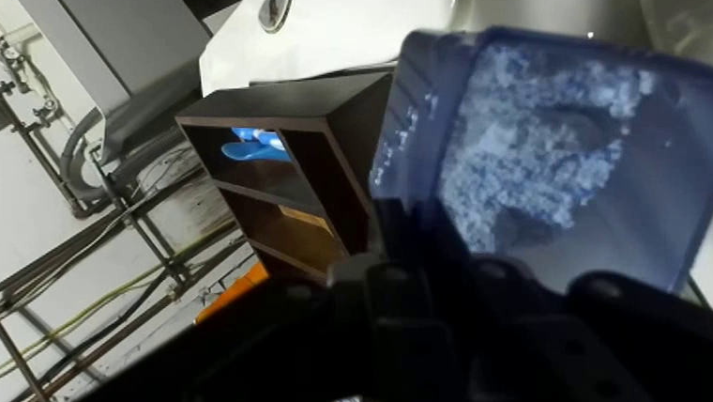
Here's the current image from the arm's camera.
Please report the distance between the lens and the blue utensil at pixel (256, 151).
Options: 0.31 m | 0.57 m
0.57 m
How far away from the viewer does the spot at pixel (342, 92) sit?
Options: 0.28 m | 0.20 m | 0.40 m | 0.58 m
0.40 m
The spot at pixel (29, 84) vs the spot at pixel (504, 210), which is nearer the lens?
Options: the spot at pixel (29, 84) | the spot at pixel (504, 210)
the spot at pixel (504, 210)
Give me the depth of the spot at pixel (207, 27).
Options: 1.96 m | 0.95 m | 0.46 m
1.96 m
